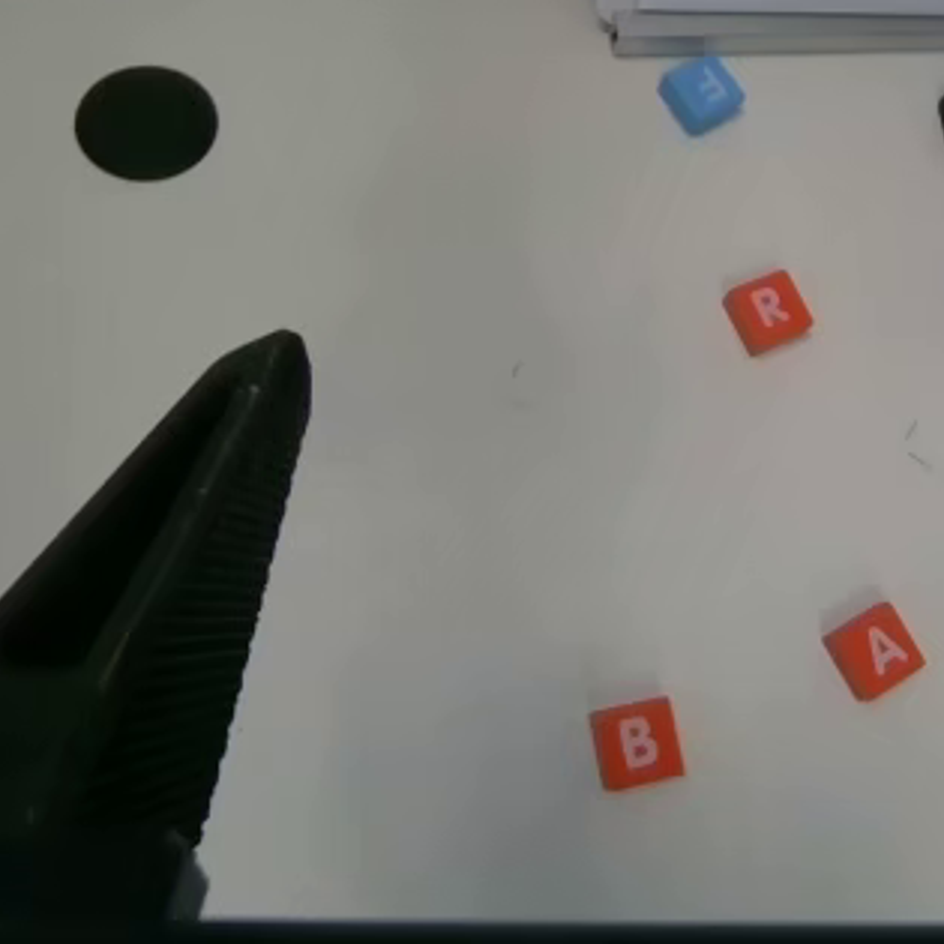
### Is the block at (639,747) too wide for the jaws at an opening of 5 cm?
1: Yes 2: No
2

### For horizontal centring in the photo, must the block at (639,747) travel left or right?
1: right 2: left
2

